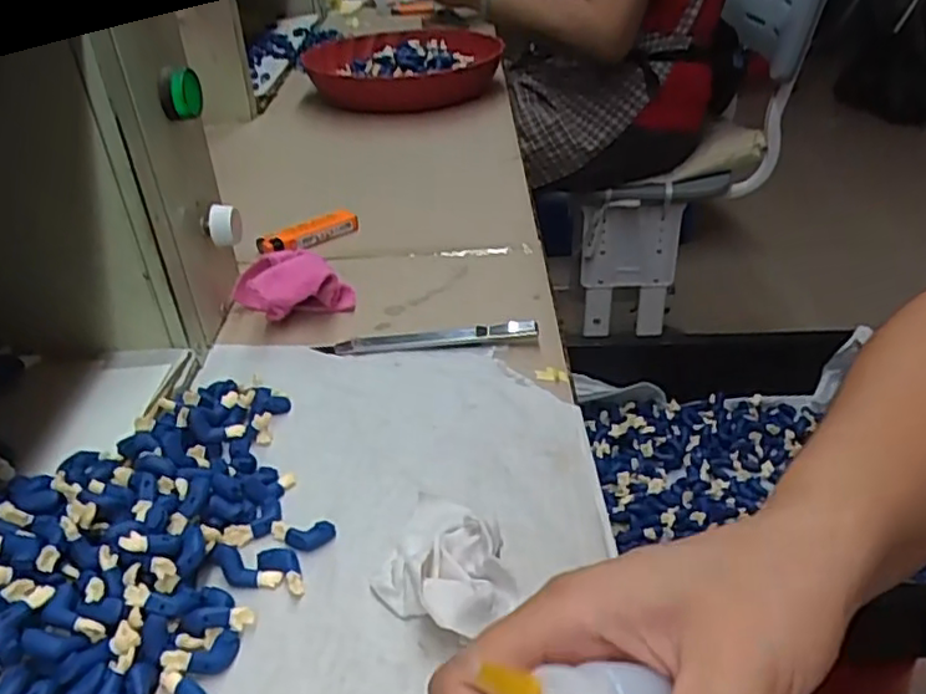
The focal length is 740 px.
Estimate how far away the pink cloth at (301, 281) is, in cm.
48.5
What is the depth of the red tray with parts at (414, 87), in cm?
89.3
